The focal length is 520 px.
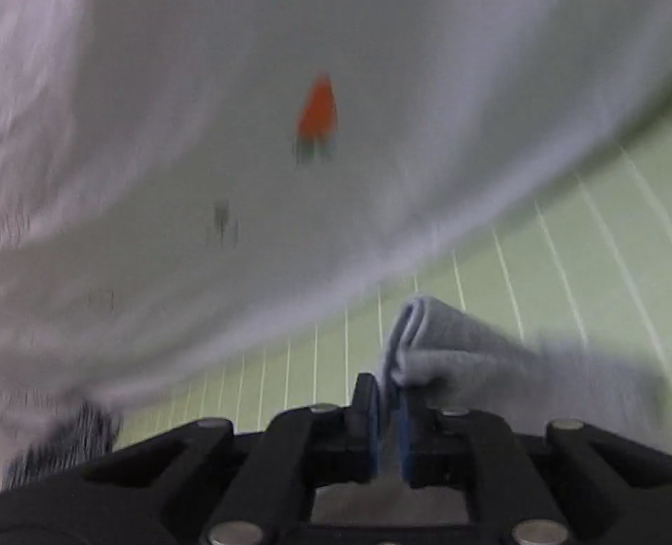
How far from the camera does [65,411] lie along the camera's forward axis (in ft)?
2.409

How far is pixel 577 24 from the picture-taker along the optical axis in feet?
0.808

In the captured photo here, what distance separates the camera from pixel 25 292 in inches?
19.44

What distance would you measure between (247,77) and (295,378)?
0.253 meters

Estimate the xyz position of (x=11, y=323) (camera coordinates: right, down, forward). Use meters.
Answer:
(-0.405, 0.065, 0.548)

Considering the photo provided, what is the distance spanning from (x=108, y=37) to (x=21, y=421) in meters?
0.735

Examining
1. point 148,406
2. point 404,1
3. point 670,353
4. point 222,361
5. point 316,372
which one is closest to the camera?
point 670,353

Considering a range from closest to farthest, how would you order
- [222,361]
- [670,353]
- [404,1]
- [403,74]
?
1. [670,353]
2. [404,1]
3. [403,74]
4. [222,361]

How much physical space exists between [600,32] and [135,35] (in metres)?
0.274

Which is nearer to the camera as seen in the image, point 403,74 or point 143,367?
point 403,74

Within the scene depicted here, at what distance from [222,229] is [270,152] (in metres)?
0.093

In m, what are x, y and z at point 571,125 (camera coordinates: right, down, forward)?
(0.153, -0.097, 0.304)

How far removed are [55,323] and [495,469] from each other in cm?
59.3

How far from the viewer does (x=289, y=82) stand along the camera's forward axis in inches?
12.06

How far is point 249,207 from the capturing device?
0.399m

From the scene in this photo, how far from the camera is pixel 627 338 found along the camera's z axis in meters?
0.238

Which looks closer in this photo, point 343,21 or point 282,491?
point 282,491

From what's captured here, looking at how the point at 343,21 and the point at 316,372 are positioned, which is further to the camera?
the point at 316,372

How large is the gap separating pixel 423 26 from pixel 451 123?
0.237 ft

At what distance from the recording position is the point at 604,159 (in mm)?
313

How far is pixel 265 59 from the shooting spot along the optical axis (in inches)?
11.51

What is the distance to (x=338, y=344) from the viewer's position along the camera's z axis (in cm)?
42.1

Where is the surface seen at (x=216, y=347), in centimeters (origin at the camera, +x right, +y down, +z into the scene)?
(-13.0, 8.1, 54.6)
